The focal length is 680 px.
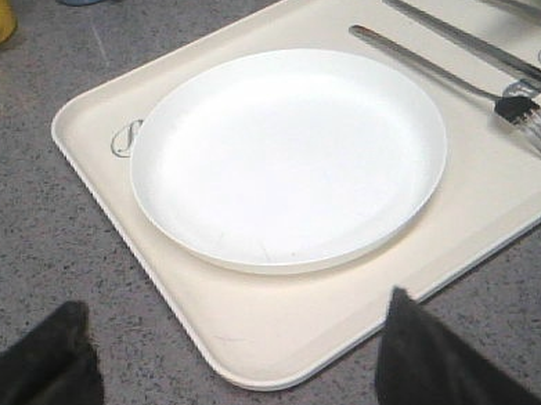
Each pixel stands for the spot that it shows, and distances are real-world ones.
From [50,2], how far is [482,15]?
1.176ft

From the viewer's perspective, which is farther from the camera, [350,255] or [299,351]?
[350,255]

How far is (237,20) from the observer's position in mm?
531

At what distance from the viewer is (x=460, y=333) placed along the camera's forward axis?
31.9 centimetres

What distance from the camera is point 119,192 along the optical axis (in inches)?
16.10

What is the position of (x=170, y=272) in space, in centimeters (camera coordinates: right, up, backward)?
(-5.3, -3.8, -36.1)

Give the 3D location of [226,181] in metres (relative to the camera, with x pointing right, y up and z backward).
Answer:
(-0.026, 0.012, -0.402)

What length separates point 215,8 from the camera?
1.791 ft

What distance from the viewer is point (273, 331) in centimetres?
33.1

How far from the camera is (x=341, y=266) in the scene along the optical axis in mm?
353

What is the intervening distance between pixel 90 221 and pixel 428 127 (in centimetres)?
20.5

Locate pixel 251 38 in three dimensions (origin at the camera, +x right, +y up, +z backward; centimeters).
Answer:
(-1.5, 12.3, -50.6)

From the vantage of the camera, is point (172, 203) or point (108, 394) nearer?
point (108, 394)

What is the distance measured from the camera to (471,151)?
400 millimetres

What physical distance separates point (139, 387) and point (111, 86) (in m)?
0.232

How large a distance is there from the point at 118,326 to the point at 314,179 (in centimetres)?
13.9

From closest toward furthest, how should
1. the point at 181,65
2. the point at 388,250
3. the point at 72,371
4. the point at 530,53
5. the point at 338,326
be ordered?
the point at 72,371, the point at 338,326, the point at 388,250, the point at 530,53, the point at 181,65

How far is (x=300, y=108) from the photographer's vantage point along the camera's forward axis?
1.445 ft

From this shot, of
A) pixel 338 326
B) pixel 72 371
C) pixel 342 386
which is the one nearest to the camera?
pixel 72 371

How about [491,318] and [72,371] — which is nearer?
[72,371]

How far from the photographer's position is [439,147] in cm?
38.4

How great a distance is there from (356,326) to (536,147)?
6.26 inches

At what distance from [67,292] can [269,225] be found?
0.115 m
